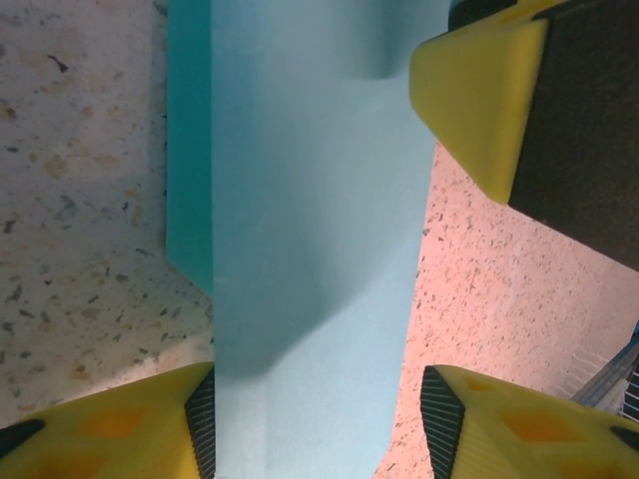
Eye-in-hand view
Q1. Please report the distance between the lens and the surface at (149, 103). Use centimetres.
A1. 8.2 cm

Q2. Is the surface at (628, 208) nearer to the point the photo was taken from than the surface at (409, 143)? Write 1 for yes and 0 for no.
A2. 1

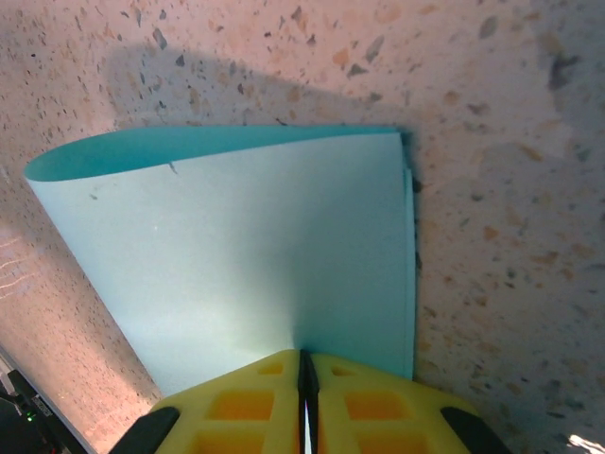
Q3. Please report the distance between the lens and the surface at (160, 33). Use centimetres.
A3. 8.1 cm

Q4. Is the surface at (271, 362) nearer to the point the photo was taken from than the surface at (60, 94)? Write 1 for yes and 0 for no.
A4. 1

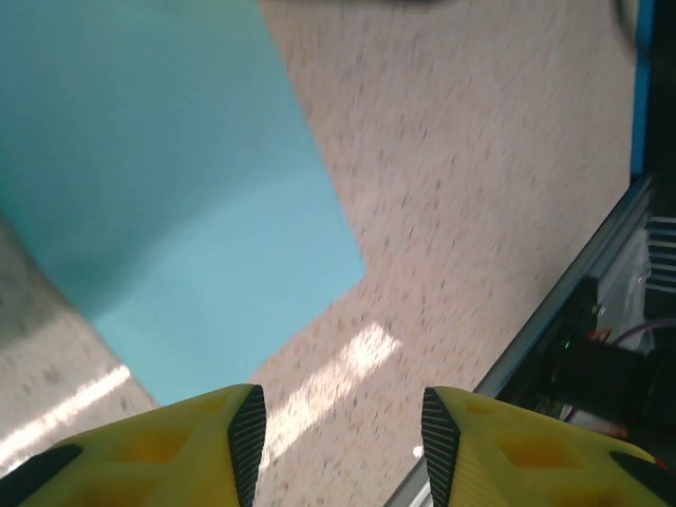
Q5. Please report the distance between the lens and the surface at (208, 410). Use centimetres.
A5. 7.6 cm

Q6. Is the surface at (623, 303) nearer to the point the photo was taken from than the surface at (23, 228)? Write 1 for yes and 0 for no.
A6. 0

